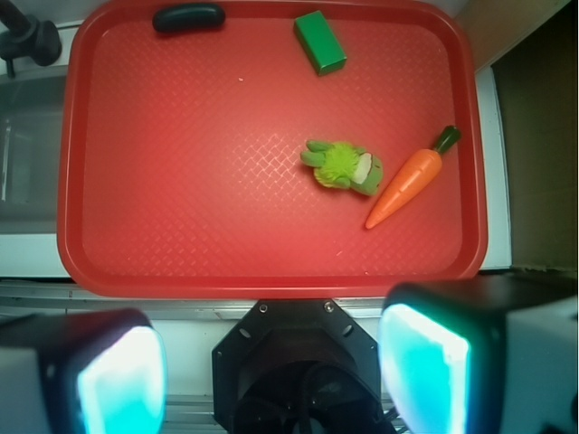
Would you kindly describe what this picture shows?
A gripper faces a red tray holding a toy carrot, a green block, a dark elongated object and a small green plush-like figure, with a grey basin at the left.
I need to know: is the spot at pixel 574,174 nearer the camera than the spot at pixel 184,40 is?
Yes.
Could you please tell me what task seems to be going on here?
A robot or hand-held gripper seems to be positioned to pick up or arrange small items.
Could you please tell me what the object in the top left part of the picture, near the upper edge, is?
A dark, elongated, rounded object
